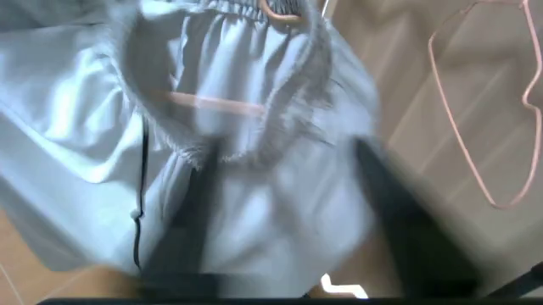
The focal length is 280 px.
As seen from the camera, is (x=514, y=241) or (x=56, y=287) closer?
(x=514, y=241)

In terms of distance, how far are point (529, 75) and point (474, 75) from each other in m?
0.077

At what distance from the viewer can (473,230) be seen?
681 mm

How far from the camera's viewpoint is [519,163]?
54.8cm

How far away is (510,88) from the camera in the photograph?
1.621 ft

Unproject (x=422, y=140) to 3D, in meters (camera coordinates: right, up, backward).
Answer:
(0.356, 0.031, -0.647)

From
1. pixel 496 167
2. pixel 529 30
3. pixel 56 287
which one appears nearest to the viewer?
pixel 529 30

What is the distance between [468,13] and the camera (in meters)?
0.475

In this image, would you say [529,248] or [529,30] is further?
[529,248]

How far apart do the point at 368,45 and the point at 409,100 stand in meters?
0.153

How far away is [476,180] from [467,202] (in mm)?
69

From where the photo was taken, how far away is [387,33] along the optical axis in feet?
1.861

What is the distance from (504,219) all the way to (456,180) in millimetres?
129

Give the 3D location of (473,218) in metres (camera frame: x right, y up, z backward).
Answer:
(0.492, -0.157, -0.664)

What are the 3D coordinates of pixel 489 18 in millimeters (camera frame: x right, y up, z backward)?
(368, 229, -462)

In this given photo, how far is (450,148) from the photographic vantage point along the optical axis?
0.618 meters

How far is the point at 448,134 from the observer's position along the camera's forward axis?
1.981 ft

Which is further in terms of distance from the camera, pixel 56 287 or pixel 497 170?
pixel 56 287

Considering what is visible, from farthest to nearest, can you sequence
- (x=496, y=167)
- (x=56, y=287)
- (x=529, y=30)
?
1. (x=56, y=287)
2. (x=496, y=167)
3. (x=529, y=30)

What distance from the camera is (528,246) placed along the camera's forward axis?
61.8 centimetres

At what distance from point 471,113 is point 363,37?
0.269 m

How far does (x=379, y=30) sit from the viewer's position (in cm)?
57.1

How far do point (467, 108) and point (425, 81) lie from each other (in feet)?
0.316
